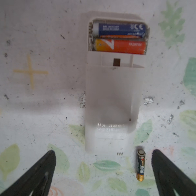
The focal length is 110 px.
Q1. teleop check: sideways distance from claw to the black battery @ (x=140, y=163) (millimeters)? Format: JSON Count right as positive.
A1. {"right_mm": 46}

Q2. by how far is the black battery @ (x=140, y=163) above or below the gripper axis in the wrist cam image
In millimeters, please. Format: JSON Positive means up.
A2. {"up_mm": -47}

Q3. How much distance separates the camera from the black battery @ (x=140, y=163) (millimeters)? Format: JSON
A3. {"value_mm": 138}

